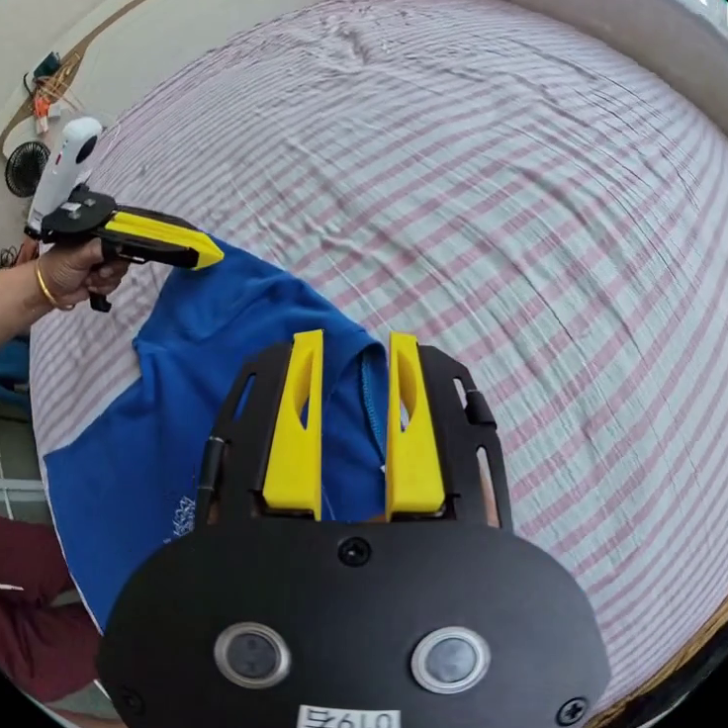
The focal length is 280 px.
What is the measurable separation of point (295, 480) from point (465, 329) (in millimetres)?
175

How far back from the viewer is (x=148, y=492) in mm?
220

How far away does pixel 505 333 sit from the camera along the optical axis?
0.195 m

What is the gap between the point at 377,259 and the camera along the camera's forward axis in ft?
0.761

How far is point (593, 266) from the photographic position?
187 millimetres

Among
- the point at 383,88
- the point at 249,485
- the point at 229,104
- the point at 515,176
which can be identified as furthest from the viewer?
the point at 229,104

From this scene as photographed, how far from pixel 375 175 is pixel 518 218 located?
15.3cm

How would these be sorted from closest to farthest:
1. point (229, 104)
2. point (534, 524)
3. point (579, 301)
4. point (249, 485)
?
point (249, 485)
point (534, 524)
point (579, 301)
point (229, 104)

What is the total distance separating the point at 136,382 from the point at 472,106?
0.542 metres

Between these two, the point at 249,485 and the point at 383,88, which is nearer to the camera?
the point at 249,485

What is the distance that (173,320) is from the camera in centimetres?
25.8

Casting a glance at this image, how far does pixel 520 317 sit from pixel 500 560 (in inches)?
7.57

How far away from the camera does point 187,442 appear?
0.222 metres

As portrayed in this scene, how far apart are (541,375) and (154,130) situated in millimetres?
926

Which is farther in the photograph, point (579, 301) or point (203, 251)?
point (203, 251)

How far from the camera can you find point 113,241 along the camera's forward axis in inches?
6.47

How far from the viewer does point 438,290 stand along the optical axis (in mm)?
213

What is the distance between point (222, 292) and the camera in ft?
0.839

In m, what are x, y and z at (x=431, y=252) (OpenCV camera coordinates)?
(0.059, -0.094, 0.222)

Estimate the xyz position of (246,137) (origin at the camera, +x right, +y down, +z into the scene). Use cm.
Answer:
(-18.1, -34.5, 31.4)

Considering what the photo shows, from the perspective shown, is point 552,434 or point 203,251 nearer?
point 552,434

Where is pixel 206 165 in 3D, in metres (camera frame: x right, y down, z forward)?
(-0.248, -0.305, 0.320)

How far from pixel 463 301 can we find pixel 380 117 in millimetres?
283
